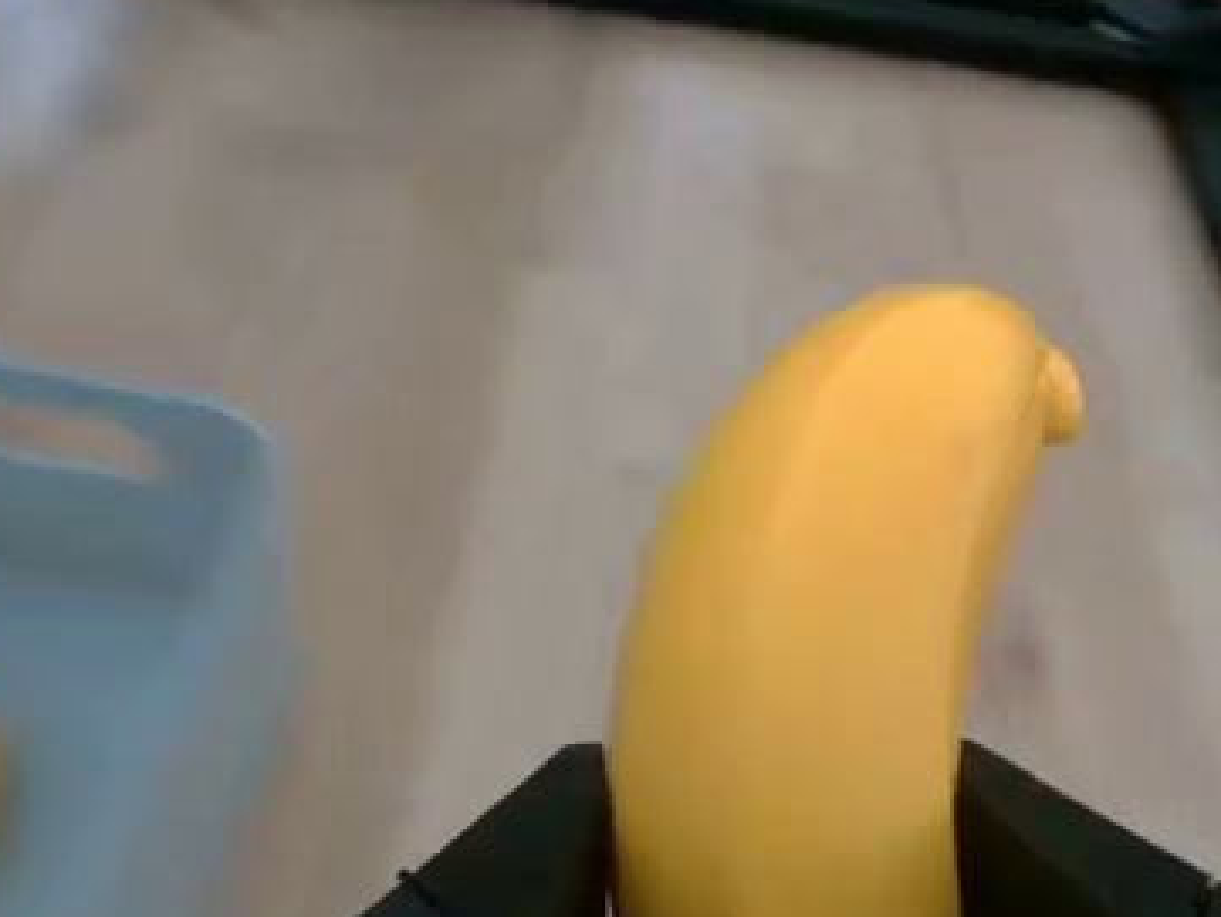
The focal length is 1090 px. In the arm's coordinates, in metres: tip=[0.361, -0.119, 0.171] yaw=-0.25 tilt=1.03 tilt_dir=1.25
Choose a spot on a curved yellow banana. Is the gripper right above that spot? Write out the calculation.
Curved yellow banana: pixel (833, 532)
Going straight down, the gripper lands at: (767, 781)
Gap right in the image ≈ 0.001 m
Gap up in the image ≈ 0.008 m
Image right, in the arm's axes = (cos(yaw), sin(yaw)) = (cos(-0.25), sin(-0.25)) = (0.969, -0.247)
Image up, in the arm's axes = (-sin(yaw), cos(yaw)) = (0.247, 0.969)
Move = gap right * image right + gap up * image up = 0.001 * (0.969, -0.247) + 0.008 * (0.247, 0.969) = (0.003, 0.008) m
Goal = tip + move = (0.361, -0.119) + (0.003, 0.008) = (0.364, -0.111) m
Length of the move = sqrt(0.003^2 + 0.008^2) = 0.009 m
Lined up (within 0.02 m)? 0.009 < 0.02, so yes
